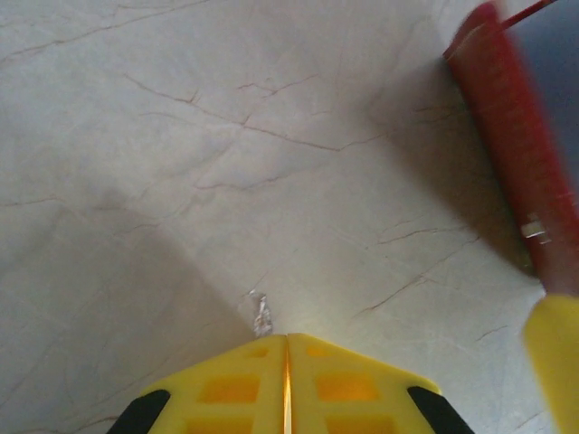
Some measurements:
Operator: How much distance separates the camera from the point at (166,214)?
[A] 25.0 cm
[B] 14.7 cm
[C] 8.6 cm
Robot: C
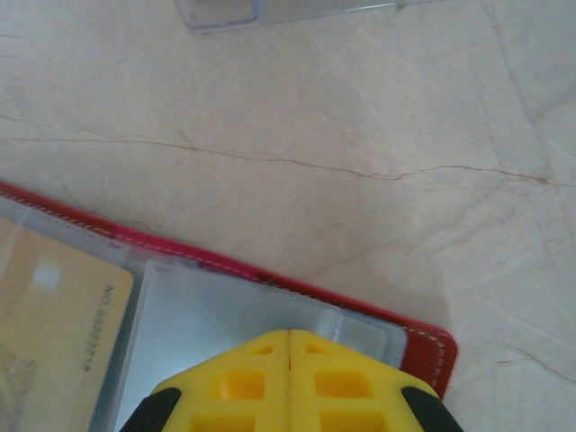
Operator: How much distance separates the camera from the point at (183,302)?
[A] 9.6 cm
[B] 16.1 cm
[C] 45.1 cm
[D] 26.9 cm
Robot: A
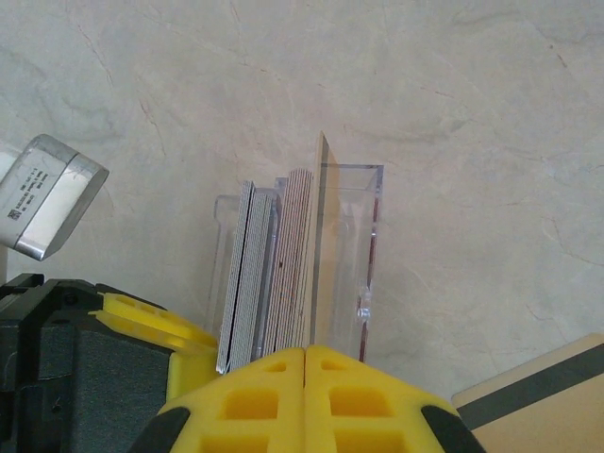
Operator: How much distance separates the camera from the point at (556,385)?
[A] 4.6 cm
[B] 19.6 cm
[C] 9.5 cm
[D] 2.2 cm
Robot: B
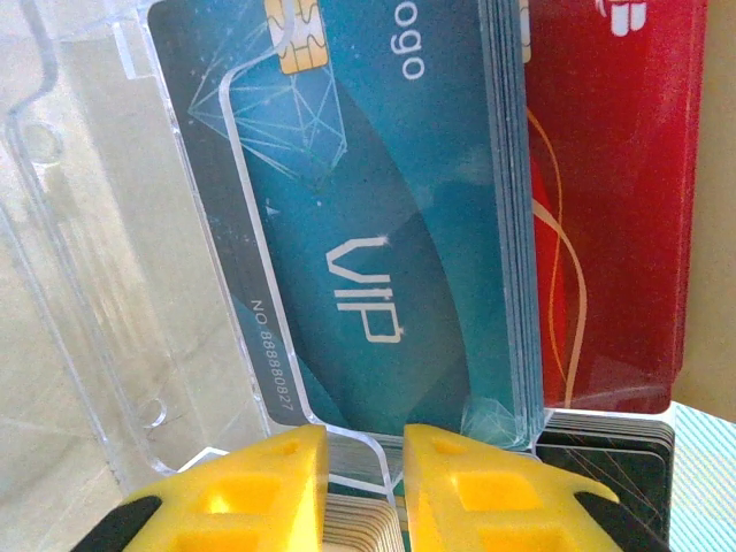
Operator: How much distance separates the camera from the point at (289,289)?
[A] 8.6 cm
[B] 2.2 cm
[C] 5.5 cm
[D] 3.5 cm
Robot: A
